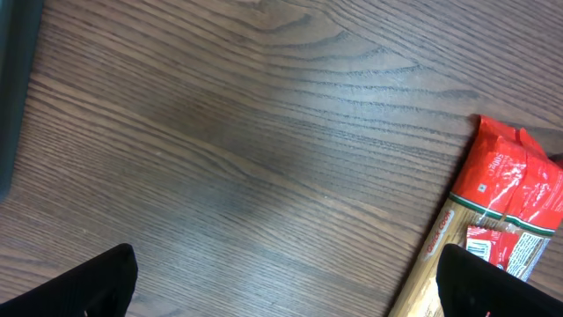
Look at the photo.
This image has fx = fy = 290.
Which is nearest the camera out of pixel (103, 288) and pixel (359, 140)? pixel (103, 288)
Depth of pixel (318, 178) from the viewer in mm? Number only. 242
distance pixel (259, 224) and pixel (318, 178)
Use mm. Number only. 67
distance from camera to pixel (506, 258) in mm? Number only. 215
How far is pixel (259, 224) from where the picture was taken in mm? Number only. 252
